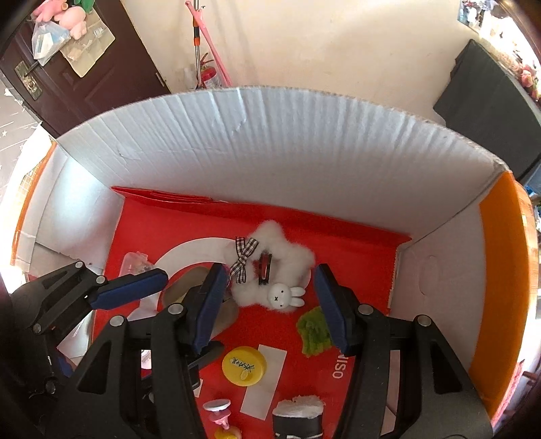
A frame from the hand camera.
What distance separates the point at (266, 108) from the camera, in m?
Close to 0.080 m.
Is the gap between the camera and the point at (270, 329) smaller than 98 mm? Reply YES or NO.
NO
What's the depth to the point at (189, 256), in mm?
Depth: 171 mm.
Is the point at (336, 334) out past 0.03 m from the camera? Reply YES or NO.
YES
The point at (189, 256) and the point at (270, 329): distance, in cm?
9.1 cm or so.
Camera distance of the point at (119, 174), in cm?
I'd estimate 15.3 cm.
